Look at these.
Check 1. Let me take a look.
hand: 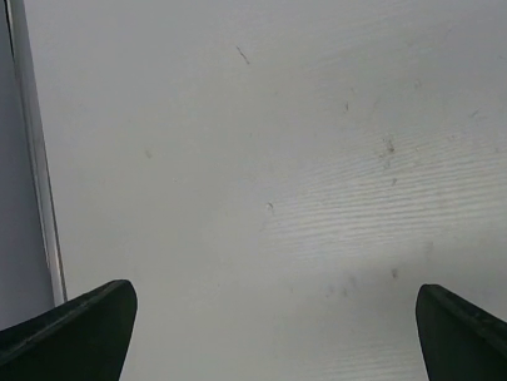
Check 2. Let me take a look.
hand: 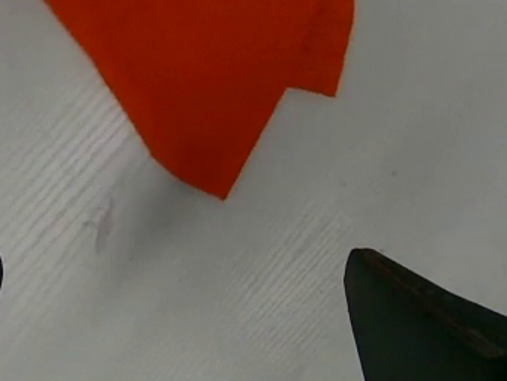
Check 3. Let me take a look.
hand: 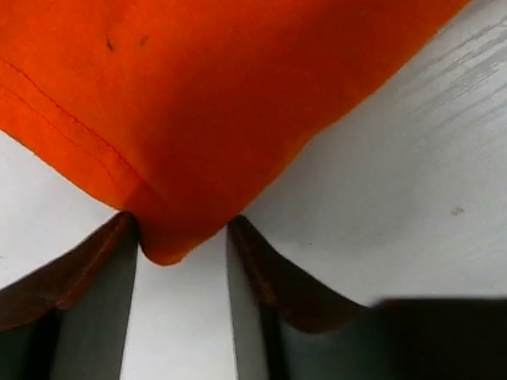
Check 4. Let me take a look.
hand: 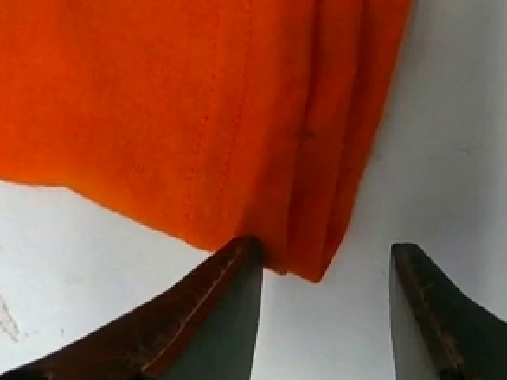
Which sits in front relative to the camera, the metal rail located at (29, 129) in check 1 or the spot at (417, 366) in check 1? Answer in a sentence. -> Of the spot at (417, 366) in check 1 and the metal rail located at (29, 129) in check 1, the one nearer the lens is the spot at (417, 366) in check 1.
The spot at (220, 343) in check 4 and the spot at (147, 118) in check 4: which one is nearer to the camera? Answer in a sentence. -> Between the spot at (220, 343) in check 4 and the spot at (147, 118) in check 4, the one closer to the camera is the spot at (220, 343) in check 4.
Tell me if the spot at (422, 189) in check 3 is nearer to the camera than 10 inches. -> yes
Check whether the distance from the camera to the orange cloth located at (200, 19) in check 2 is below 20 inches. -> yes
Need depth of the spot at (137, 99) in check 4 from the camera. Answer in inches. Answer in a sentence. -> The z-distance from the camera to the spot at (137, 99) in check 4 is 5.8 inches.
